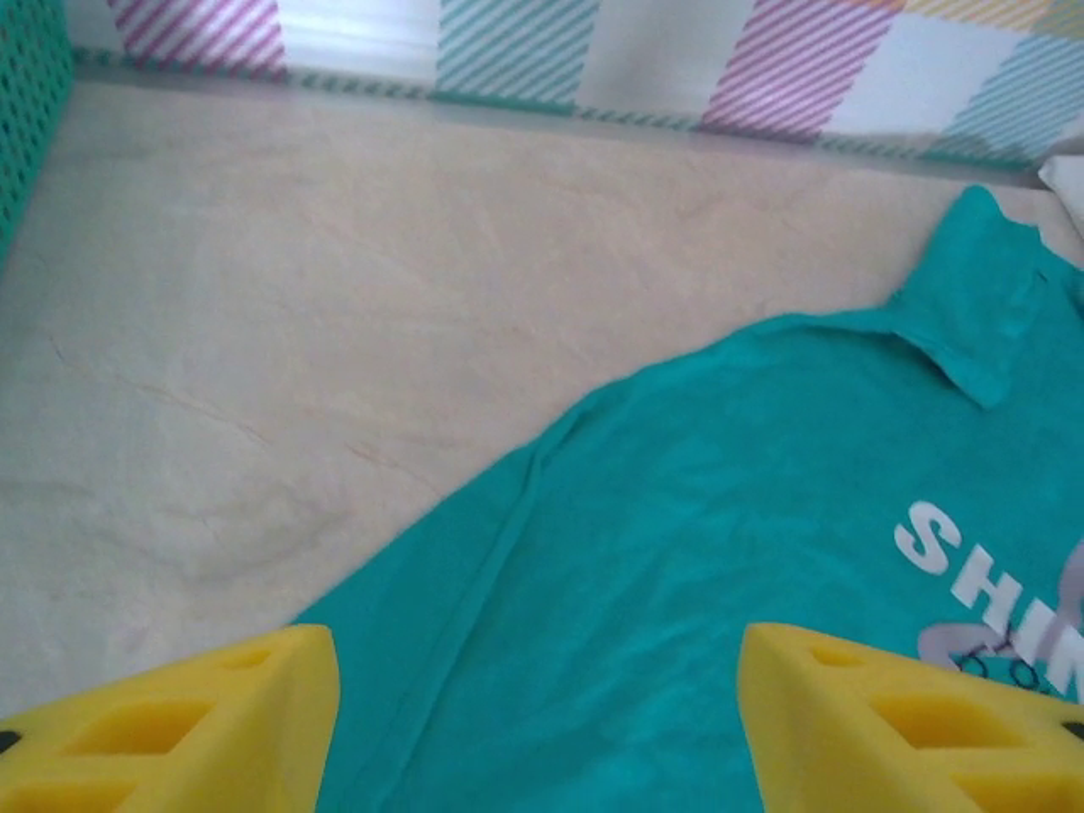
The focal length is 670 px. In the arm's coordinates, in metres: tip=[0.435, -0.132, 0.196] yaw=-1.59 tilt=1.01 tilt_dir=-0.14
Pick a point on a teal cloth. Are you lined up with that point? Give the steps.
Teal cloth: pixel (539, 642)
Spot straight below the gripper: (442, 749)
Offset right in the picture: about 0.035 m
Offset up in the picture: about 0.038 m
Picture right, in the arm's axes = (cos(yaw), sin(yaw)) = (cos(-1.59), sin(-1.59)) = (-0.019, -1.000)
Picture up, in the arm's axes = (-sin(yaw), cos(yaw)) = (1.000, -0.019)
Move = offset right * picture right + offset up * picture up = 0.035 * (-0.019, -1.000) + 0.038 * (1.000, -0.019) = (0.037, -0.036) m
Target = tip + move = (0.435, -0.132) + (0.037, -0.036) = (0.472, -0.168) m
Length of the move = sqrt(0.037^2 + (-0.036)^2) = 0.052 m
Lined up (within 0.02 m)? 0.052 >= 0.02, so no
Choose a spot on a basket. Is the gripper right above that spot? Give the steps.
Basket: pixel (36, 51)
Spot straight below the gripper: (442, 749)
Offset right in the picture: about -0.206 m
Offset up in the picture: about 0.277 m
Picture right, in the arm's axes = (cos(yaw), sin(yaw)) = (cos(-1.59), sin(-1.59)) = (-0.019, -1.000)
Picture up, in the arm's axes = (-sin(yaw), cos(yaw)) = (1.000, -0.019)
Move = offset right * picture right + offset up * picture up = -0.206 * (-0.019, -1.000) + 0.277 * (1.000, -0.019) = (0.281, 0.201) m
Target = tip + move = (0.435, -0.132) + (0.281, 0.201) = (0.716, 0.069) m
Length of the move = sqrt(0.281^2 + 0.201^2) = 0.345 m
Lined up (within 0.02 m)? 0.345 >= 0.02, so no
